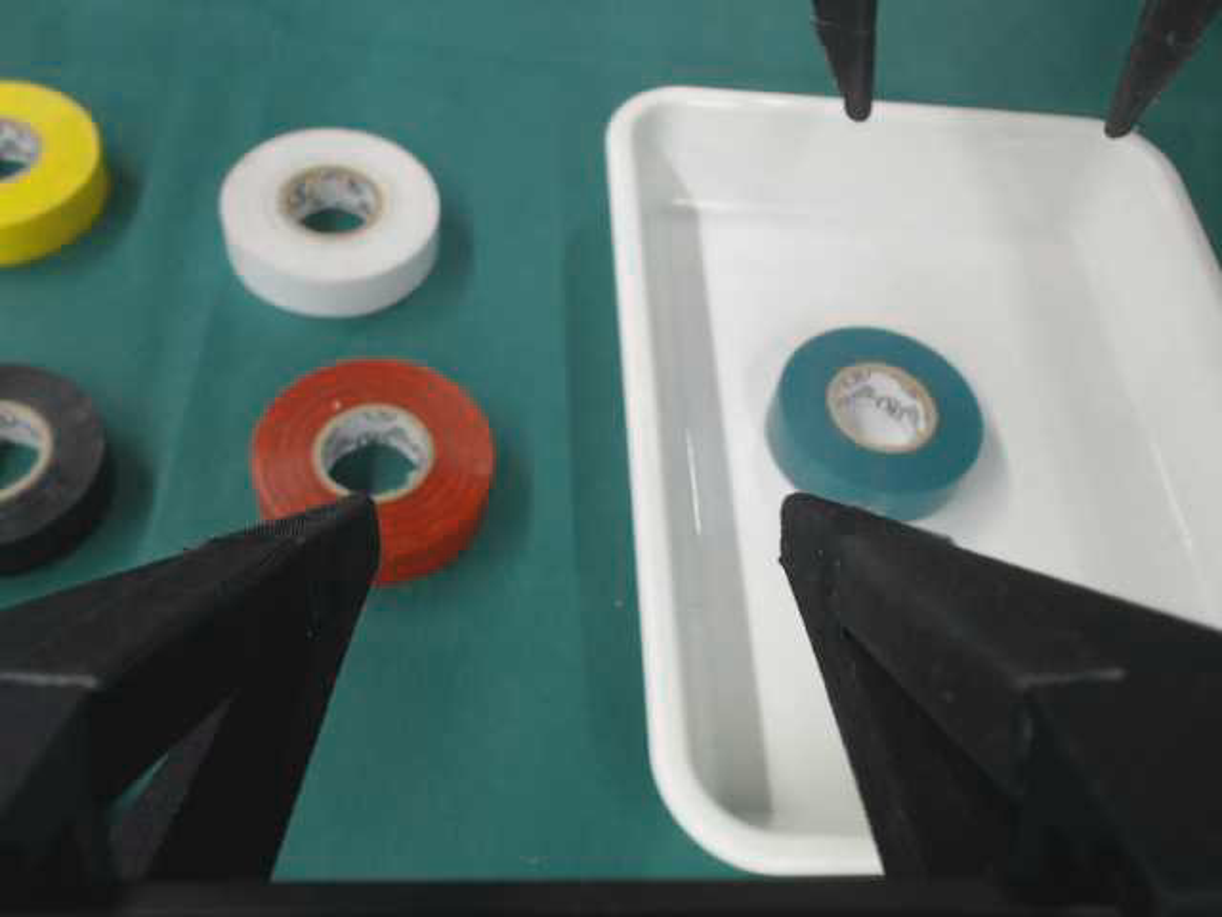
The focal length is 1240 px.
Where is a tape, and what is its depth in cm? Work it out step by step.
Location: (812, 449)
Endpoints: (775, 388), (978, 450)
Span in pixels = √((978 - 775)² + (450 - 388)²) = 212 px
Actual span ≈ 6.8 cm
Depth = focal length · actual span / span in pixels = 1240 · 6.8 / 212 = 39.8 cm
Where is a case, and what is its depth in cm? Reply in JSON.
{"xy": [650, 383], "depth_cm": 37.7}
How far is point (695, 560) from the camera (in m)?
0.389
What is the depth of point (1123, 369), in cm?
46.3
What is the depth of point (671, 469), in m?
0.388
